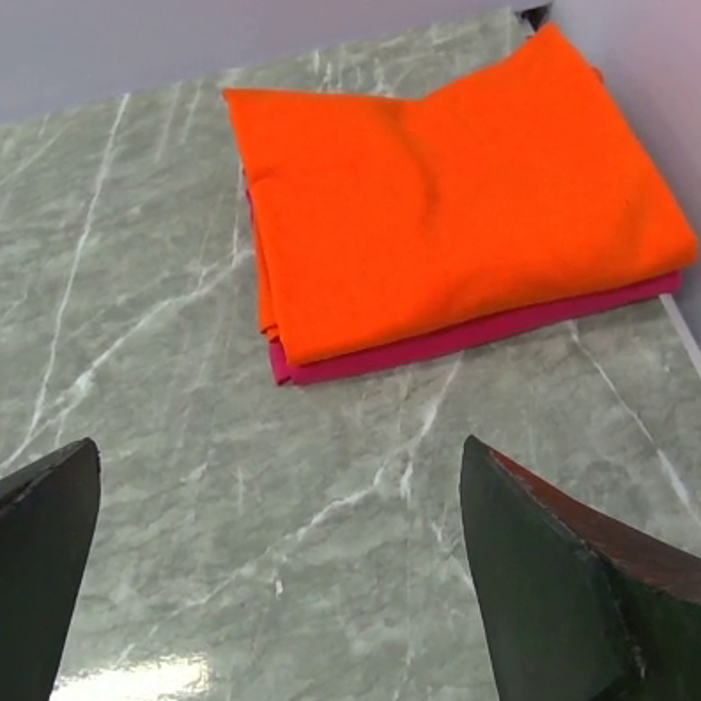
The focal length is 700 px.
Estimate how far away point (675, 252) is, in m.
0.396
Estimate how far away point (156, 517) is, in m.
0.404
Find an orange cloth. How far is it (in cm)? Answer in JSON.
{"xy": [501, 192], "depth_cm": 41.6}
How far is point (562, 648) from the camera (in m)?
0.091
